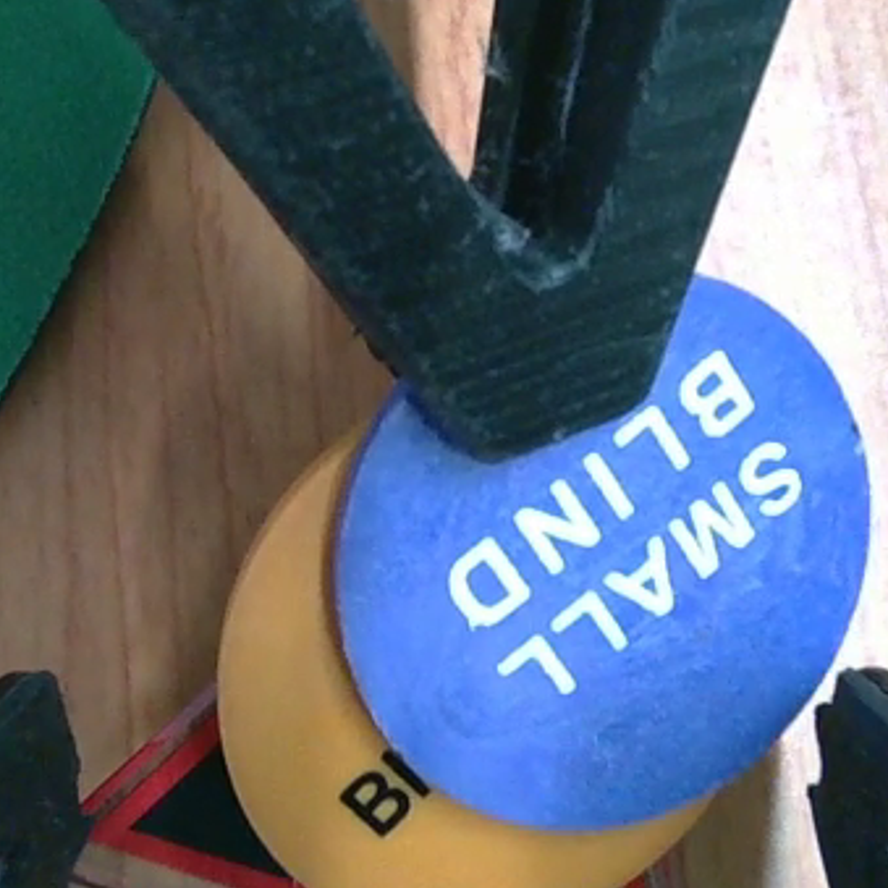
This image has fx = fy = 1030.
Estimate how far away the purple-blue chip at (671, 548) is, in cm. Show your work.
Actual size ≈ 4.6 cm
Endpoints: (353, 668), (866, 476)
Size in the image = √((866 − 353)² + (668 − 476)²) = 548 px
Depth = focal length × actual size / size in the image = 1030 × 4.6 / 548 = 8.6 cm
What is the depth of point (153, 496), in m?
0.109
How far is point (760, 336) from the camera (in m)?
0.084
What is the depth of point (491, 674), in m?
0.081
